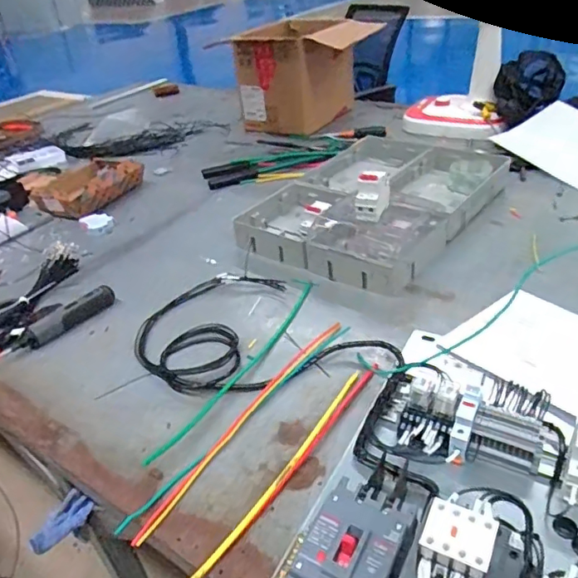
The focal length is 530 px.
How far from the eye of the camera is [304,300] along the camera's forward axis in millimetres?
866

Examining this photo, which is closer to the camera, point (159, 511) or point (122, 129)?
point (159, 511)

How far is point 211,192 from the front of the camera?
1.283m

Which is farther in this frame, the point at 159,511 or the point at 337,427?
the point at 337,427

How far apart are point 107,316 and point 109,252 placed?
0.742 ft

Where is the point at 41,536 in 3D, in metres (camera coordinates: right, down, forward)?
(-0.300, 0.300, 0.640)

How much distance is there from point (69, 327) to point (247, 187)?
0.563m

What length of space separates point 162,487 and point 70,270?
54.7 cm

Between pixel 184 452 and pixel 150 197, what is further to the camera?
pixel 150 197

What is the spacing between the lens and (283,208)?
3.640ft

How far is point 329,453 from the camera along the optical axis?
0.615 meters

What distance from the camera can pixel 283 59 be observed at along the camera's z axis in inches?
54.95

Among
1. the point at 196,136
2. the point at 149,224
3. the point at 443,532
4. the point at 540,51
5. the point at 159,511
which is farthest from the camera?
the point at 196,136

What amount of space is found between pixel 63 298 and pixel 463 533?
0.777 m

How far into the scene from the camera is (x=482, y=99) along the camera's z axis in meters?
1.373

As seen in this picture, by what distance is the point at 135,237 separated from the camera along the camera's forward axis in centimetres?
111.9

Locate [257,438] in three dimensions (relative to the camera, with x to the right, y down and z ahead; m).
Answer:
(-0.038, 0.181, 0.637)

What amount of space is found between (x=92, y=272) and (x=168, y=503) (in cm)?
54.9

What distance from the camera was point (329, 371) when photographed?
2.385 ft

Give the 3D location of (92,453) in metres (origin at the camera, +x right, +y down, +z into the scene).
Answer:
(-0.235, 0.197, 0.631)

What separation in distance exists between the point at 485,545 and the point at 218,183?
1.083m

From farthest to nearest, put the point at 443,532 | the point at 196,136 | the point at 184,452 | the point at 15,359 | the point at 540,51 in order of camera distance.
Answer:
the point at 196,136 > the point at 540,51 > the point at 15,359 > the point at 184,452 > the point at 443,532

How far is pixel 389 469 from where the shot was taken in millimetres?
553
